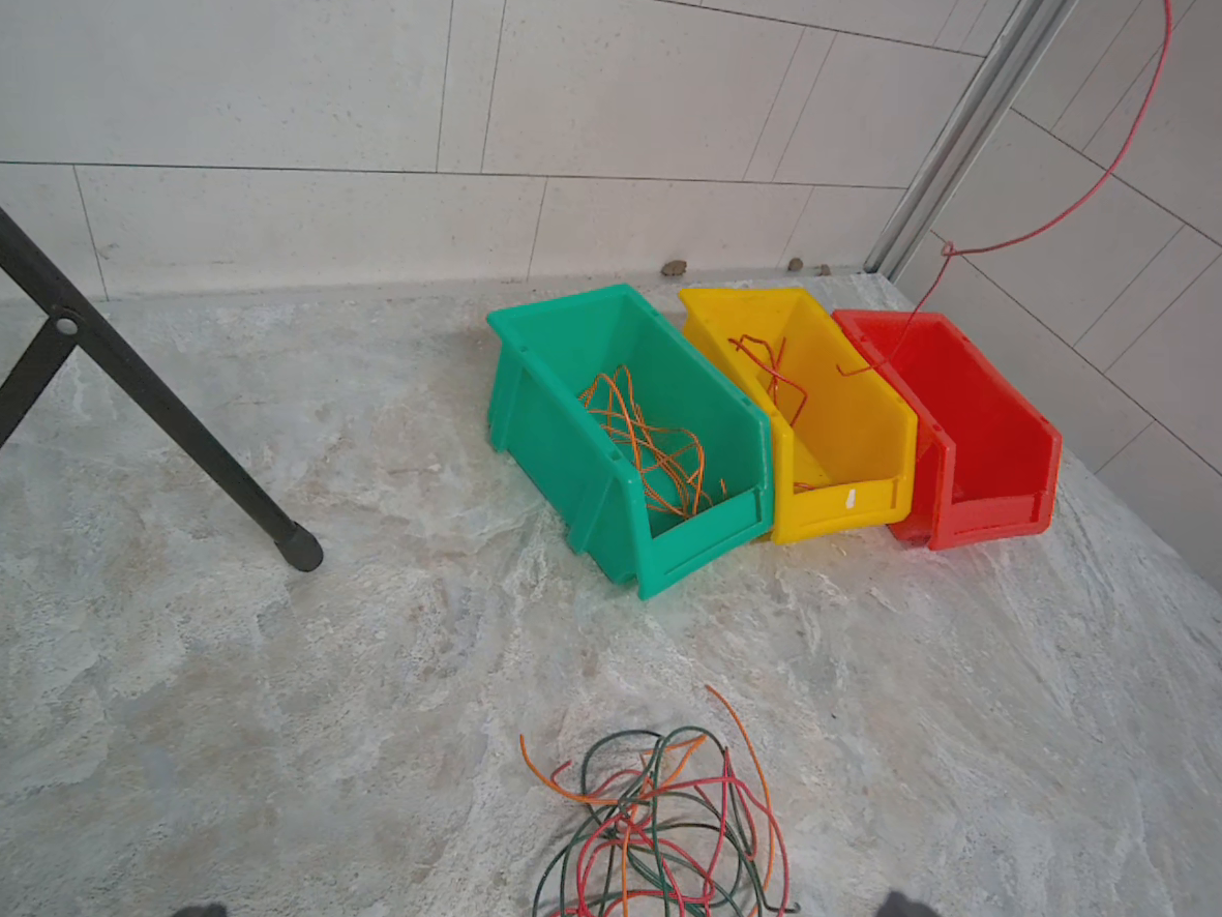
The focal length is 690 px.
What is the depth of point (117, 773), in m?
0.291
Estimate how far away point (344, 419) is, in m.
0.443
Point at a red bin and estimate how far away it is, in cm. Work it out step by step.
Location: (988, 445)
Edges: (930, 314), (990, 539)
Apparent size = sqrt((990 - 930)^2 + (539 - 314)^2) = 233 px
Real size: about 18.3 cm
Depth = focal length * real size / apparent size = 690 * 18.3 / 233 = 54.2 cm
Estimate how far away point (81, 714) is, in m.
0.301
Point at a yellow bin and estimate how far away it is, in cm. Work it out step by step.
Location: (802, 337)
Edges: (765, 291), (864, 526)
Apparent size = sqrt((864 - 765)^2 + (526 - 291)^2) = 255 px
Real size: about 18.3 cm
Depth = focal length * real size / apparent size = 690 * 18.3 / 255 = 49.5 cm
